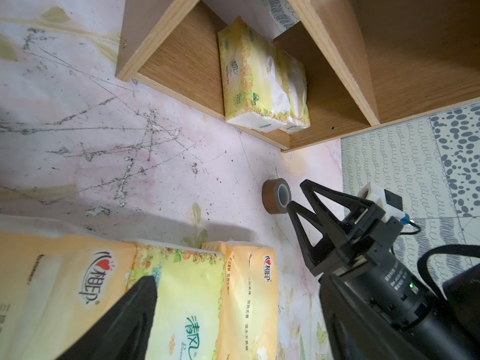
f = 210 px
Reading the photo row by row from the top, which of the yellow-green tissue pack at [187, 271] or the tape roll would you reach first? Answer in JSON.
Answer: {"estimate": "the tape roll"}
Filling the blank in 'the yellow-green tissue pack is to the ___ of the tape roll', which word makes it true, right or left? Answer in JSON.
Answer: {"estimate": "left"}
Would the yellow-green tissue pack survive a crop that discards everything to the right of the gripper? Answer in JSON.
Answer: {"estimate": "yes"}
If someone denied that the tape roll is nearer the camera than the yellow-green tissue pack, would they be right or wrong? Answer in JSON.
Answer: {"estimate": "right"}
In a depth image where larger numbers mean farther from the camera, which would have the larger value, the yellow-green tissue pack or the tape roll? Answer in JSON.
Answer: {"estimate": "the tape roll"}
